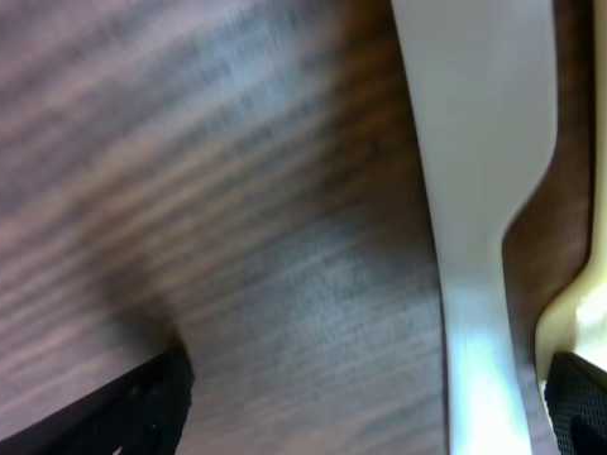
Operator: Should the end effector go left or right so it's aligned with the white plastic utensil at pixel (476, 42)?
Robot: right
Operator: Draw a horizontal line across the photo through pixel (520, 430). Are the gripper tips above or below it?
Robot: above
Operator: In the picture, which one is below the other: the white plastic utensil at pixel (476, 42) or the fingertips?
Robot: the fingertips
